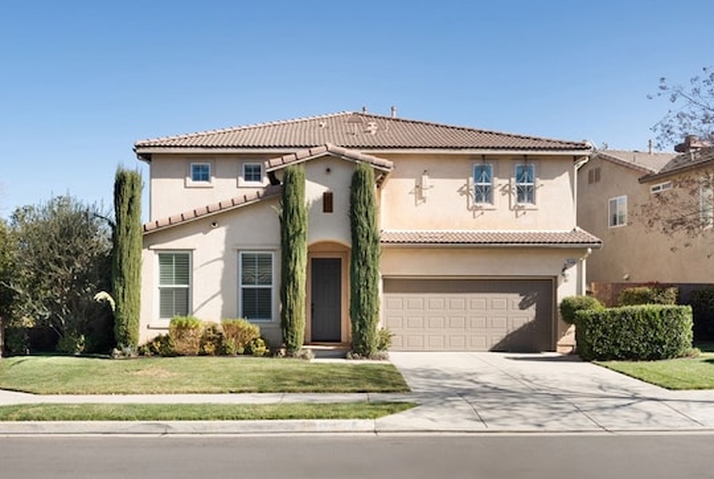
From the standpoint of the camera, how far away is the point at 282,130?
2275 cm

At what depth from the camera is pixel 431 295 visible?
63.0 feet

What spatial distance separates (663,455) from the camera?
787 cm

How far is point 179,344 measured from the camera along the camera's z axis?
16.5 m

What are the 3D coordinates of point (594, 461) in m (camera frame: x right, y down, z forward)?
(2.85, 2.66, 7.60)

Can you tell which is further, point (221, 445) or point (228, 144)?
point (228, 144)

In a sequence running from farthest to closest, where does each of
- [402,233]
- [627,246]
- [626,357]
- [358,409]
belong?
[627,246] → [402,233] → [626,357] → [358,409]

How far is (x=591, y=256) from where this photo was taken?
29688 millimetres

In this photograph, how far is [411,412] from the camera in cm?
1026

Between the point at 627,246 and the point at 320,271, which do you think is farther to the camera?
the point at 627,246

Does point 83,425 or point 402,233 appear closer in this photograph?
point 83,425

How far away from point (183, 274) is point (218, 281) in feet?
3.52

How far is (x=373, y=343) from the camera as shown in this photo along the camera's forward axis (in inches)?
656

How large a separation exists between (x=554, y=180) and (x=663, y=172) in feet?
21.0

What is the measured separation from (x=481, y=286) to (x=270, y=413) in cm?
1078

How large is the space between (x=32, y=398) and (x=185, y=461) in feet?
17.6

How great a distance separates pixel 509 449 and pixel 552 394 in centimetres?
409

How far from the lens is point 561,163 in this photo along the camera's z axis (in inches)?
808

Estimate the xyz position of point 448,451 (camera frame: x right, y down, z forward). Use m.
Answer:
(1.16, 2.69, 8.03)

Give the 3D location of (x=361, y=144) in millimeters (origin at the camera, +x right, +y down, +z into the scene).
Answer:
(152, -3073, 20883)

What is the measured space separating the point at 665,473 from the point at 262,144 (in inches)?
634

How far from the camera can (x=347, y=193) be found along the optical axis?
1762 cm

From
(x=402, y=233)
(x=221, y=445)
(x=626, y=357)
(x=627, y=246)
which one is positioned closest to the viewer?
(x=221, y=445)
